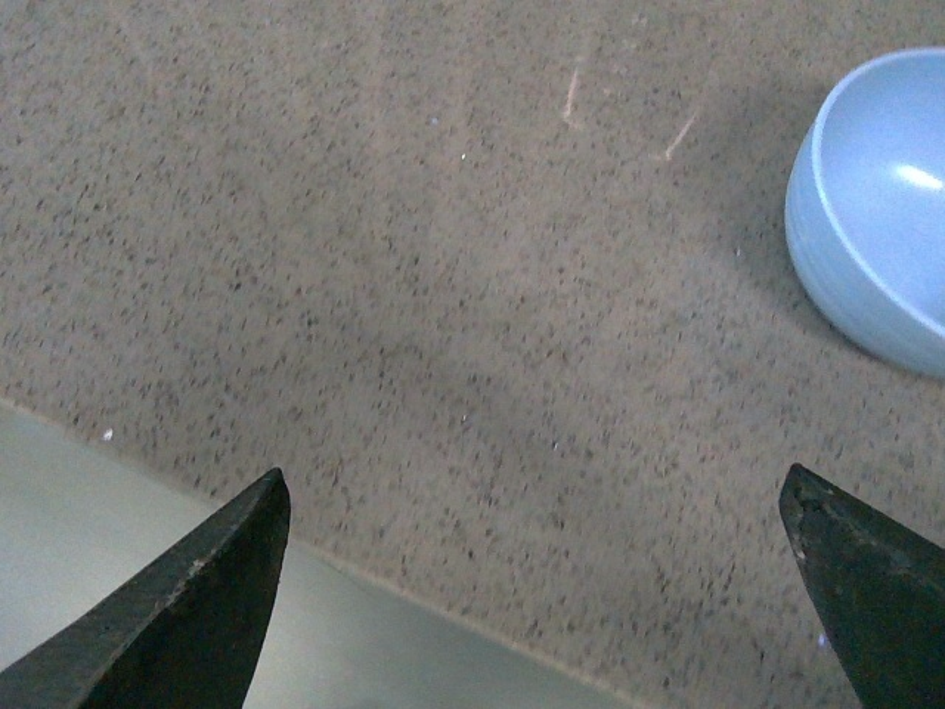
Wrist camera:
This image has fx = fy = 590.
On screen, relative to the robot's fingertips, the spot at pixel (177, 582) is lower.
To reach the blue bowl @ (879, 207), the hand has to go right.
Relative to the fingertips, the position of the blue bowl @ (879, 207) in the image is higher.
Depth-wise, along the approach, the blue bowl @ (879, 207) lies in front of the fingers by 18.6 cm.
